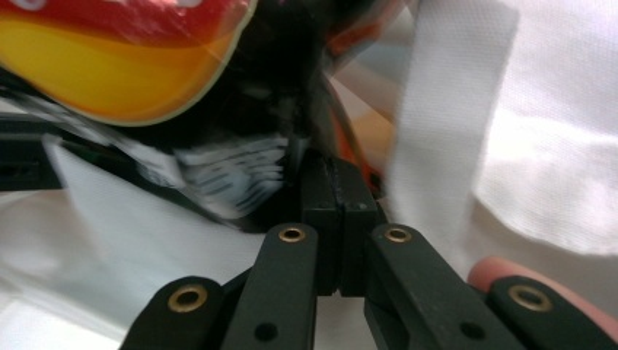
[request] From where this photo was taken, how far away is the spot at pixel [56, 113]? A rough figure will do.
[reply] 75 millimeters.
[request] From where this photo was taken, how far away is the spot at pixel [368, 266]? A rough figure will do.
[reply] 76 millimeters.
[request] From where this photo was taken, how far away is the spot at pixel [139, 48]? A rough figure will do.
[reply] 63 millimeters.
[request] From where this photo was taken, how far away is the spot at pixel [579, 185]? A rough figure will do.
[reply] 172 millimeters.
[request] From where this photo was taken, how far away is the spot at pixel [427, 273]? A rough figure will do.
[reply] 59 millimeters.
